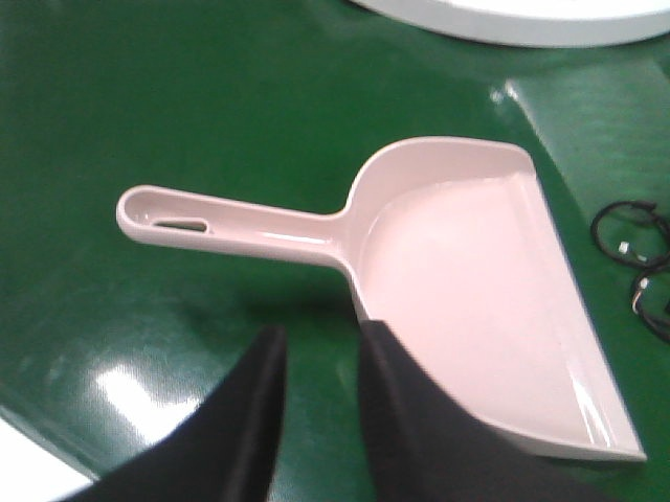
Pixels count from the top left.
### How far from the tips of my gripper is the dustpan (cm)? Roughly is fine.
27

